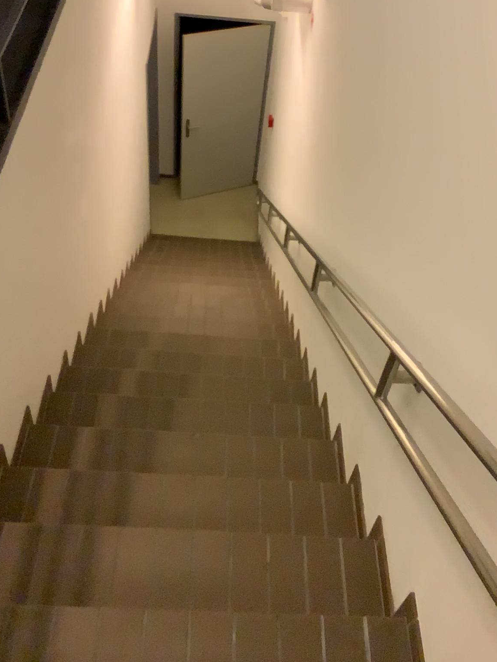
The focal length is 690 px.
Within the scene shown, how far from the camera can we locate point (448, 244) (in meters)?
1.61

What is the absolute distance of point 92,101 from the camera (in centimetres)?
342

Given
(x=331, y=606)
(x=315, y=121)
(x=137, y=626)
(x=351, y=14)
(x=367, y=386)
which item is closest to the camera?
(x=137, y=626)

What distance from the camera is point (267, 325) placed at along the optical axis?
4231 mm

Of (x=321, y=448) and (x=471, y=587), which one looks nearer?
(x=471, y=587)

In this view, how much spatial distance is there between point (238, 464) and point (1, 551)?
34.3 inches

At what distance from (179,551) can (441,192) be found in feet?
3.95

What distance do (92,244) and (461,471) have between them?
9.07ft

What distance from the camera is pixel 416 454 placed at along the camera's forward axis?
165 cm

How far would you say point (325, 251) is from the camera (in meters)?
3.21

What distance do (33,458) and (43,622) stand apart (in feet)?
2.73

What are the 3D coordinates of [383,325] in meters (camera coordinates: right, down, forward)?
(0.42, -0.02, 2.14)

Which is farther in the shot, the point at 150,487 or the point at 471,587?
the point at 150,487

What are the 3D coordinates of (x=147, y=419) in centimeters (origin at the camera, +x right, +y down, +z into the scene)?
(-40, 35, 281)

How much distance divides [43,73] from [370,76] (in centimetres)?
118

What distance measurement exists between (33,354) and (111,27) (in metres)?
2.38

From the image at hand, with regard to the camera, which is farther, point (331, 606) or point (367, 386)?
point (367, 386)

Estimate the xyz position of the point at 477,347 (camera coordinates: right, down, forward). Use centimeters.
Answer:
(47, 3, 141)

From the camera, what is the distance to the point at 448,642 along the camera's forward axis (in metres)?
1.48

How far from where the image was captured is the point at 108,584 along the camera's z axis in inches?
73.3

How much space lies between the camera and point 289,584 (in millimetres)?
1934

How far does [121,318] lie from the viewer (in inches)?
161

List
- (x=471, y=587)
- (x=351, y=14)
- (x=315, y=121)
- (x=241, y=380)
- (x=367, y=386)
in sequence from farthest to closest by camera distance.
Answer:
(x=315, y=121) → (x=241, y=380) → (x=351, y=14) → (x=367, y=386) → (x=471, y=587)
